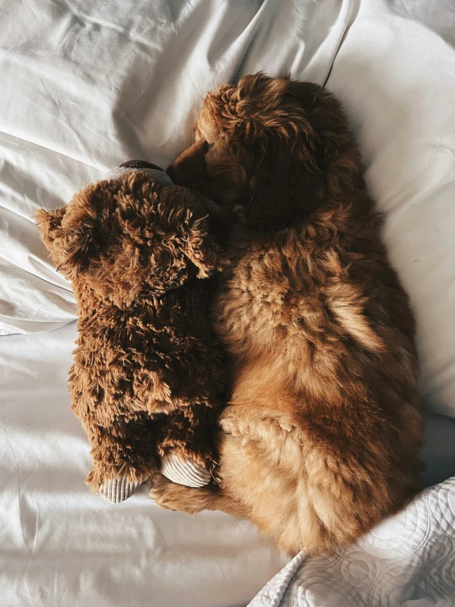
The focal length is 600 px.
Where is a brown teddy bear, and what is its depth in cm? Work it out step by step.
Pixel: (142, 326)
Opposite edges: (127, 163), (152, 479)
Span in pixels = sqrt((152 - 127)^2 + (479 - 163)^2) = 317 px
True span ≈ 29.2 cm
Distance from the camera = focal length * true span / span in pixels = 600 * 29.2 / 317 = 55.3 cm
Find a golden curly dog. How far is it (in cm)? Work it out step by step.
Pixel: (303, 324)
Opposite edges: (273, 80), (329, 547)
Span in pixels = sqrt((329 - 273)^2 + (547 - 80)^2) = 470 px
True span ≈ 46.3 cm
Distance from the camera = focal length * true span / span in pixels = 600 * 46.3 / 470 = 59.1 cm
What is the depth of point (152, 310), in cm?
55.6
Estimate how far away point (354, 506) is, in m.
0.550
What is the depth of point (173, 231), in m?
0.533
